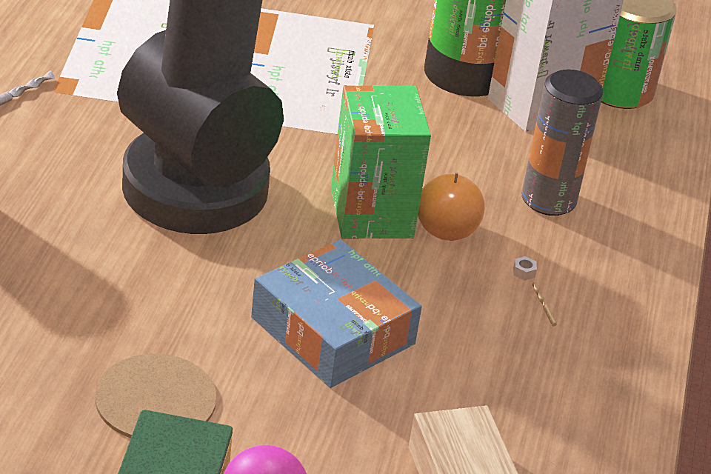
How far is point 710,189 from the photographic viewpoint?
65.10 inches

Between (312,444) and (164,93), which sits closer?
(312,444)

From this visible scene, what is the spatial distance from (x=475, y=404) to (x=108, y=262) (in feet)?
1.126

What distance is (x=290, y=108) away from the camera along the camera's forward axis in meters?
1.684

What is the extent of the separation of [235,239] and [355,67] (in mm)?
314

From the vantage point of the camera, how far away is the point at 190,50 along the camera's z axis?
143.2 cm

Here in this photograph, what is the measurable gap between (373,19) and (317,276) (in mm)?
493

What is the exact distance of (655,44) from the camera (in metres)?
1.699

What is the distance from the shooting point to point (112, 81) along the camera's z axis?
1688mm

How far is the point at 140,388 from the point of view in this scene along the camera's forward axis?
135.2 cm

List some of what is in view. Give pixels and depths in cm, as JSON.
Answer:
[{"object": "nut", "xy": [524, 268], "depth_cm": 151.2}]

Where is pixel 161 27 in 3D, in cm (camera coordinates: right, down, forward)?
(-20.2, -21.8, 177.3)

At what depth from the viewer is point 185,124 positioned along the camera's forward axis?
144.5cm

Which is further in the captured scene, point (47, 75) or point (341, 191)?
point (47, 75)

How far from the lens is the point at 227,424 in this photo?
4.388 feet

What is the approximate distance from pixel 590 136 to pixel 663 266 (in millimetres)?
137

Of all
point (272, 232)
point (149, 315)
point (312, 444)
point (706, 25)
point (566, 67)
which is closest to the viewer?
point (312, 444)

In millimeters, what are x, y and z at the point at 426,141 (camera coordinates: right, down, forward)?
(62, -83, 1476)
